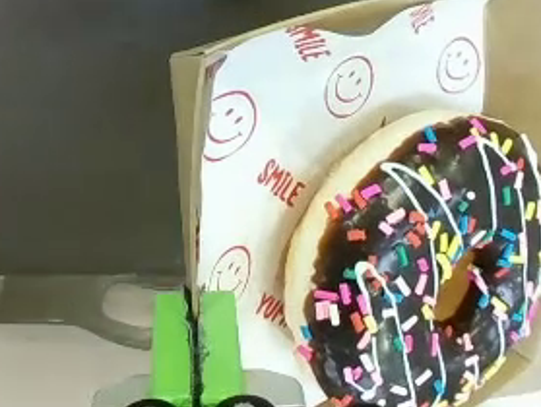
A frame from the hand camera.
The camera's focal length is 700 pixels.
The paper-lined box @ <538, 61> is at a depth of 0.184 m.
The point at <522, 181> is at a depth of 0.181 m.
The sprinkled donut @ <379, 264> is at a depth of 0.165 m.
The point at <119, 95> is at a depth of 0.365 m.
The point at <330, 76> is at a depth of 0.151 m.
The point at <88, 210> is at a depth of 0.392 m.
